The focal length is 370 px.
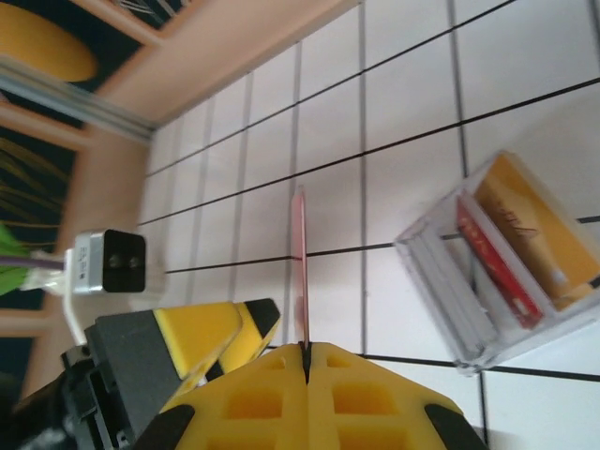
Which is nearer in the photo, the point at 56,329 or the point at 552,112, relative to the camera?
the point at 552,112

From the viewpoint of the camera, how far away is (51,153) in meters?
0.685

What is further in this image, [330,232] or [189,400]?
[330,232]

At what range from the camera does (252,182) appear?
0.502m

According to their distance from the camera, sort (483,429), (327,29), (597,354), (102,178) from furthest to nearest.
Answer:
(102,178)
(327,29)
(483,429)
(597,354)

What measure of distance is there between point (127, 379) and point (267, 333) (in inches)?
3.76

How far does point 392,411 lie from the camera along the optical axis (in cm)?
6.4

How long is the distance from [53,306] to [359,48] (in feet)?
2.098

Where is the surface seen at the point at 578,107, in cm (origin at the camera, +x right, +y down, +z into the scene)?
(20.1, -8.8, 26.4)

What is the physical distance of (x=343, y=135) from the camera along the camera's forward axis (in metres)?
0.410

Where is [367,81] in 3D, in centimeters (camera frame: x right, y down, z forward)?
(7.5, -16.1, 40.3)

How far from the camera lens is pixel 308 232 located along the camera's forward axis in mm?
413

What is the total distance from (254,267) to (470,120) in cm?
28.6

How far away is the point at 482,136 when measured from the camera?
1.005ft

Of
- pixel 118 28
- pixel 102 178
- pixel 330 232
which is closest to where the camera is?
pixel 330 232

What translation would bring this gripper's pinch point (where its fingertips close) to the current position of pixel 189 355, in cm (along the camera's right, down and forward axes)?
(-5.3, 2.4, 7.8)

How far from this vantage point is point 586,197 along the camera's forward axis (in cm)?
24.9

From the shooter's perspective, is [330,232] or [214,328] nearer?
[214,328]

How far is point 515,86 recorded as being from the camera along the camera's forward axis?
29.6 cm

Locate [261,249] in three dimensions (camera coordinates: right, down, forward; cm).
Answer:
(-4.8, 2.6, 46.0)

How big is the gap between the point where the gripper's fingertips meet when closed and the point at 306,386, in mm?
25

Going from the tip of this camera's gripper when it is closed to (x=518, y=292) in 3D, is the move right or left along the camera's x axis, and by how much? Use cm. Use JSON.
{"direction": "right", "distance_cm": 12.4}

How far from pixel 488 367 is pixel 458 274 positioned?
0.082m

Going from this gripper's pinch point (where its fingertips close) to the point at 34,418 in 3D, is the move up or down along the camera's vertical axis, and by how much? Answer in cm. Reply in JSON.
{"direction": "down", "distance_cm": 6.8}

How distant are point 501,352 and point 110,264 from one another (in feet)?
0.893

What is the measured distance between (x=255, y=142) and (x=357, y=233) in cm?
22.9

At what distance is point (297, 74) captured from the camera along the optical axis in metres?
0.488
